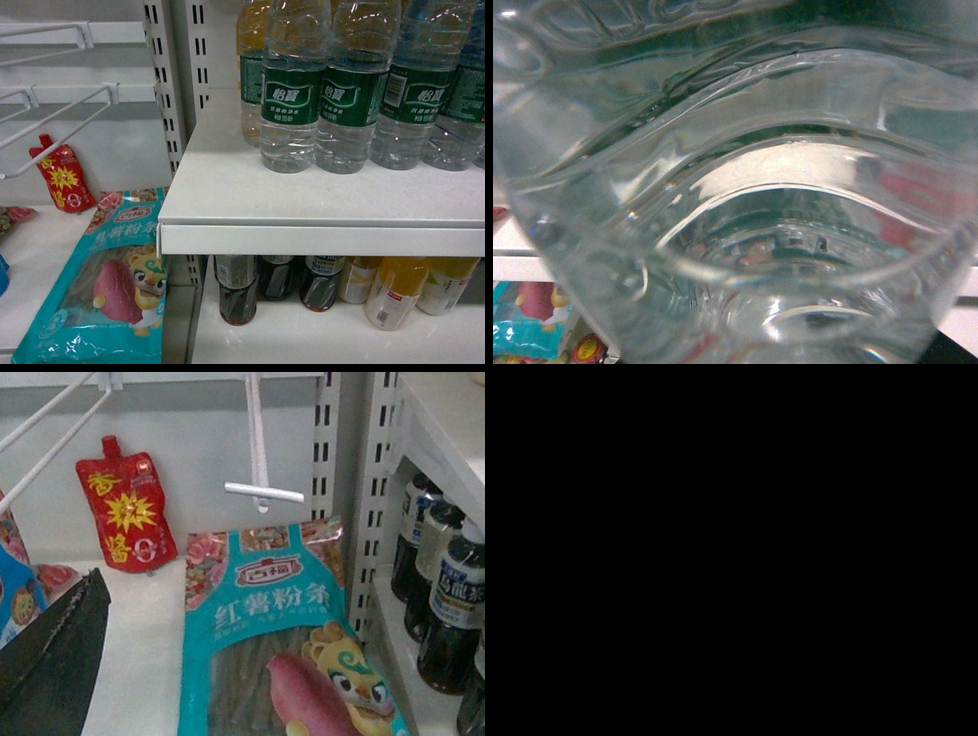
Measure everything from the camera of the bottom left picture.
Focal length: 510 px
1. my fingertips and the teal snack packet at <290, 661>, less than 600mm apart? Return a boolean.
True
